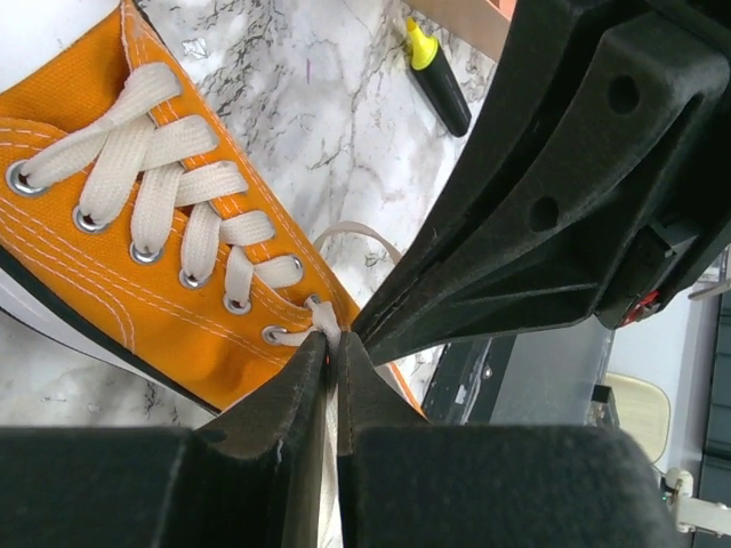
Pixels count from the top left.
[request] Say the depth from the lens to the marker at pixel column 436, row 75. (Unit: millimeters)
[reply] 325 mm
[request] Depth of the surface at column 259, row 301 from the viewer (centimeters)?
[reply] 15.9 cm
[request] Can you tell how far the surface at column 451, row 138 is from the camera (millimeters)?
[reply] 376 mm
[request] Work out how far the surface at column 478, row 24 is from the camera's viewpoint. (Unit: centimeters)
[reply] 34.7 cm
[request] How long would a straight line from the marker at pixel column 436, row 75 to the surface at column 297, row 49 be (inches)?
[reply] 4.6 in
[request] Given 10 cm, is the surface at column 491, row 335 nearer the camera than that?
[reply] no
